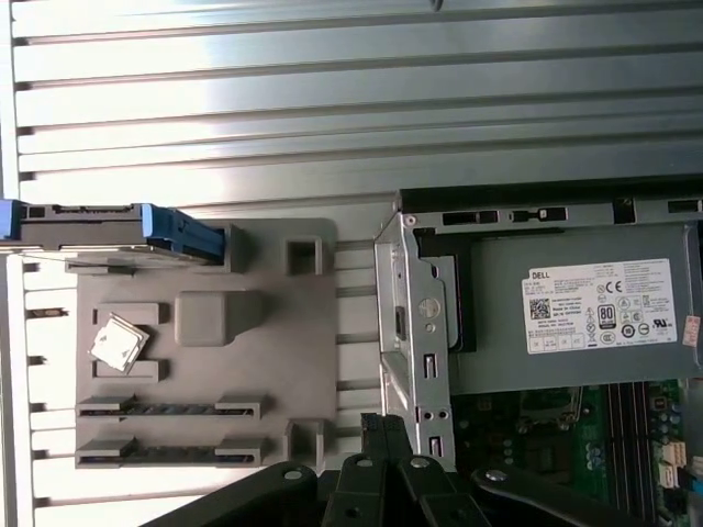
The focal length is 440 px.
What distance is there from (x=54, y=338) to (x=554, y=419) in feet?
1.392

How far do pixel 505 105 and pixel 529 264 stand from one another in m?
0.223

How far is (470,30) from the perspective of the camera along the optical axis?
38.5 centimetres

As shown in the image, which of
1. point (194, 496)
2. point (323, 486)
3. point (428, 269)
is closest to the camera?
point (323, 486)

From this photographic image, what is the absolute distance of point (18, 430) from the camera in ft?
1.199

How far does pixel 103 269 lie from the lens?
329mm

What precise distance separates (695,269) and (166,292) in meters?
0.362

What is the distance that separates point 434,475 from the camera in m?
0.105

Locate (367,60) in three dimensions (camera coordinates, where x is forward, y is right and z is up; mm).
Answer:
(382, 14, 184)

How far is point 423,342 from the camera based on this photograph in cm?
20.1

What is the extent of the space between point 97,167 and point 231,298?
228mm

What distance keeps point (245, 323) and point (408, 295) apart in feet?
0.482

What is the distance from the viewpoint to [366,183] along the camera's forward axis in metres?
0.378

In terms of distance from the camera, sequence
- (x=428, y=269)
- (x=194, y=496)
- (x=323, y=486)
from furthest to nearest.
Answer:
(x=194, y=496), (x=428, y=269), (x=323, y=486)

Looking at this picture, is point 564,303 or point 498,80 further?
point 498,80

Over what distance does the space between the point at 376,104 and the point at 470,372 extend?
0.850ft

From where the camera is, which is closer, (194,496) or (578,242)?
(578,242)

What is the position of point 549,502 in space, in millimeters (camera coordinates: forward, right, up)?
(96, 44, -52)

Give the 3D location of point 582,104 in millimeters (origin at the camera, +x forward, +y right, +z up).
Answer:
(384, 207, 147)

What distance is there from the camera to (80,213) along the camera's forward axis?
21.9cm

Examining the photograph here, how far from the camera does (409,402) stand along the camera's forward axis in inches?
8.44

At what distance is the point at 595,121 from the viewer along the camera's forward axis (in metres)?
0.384
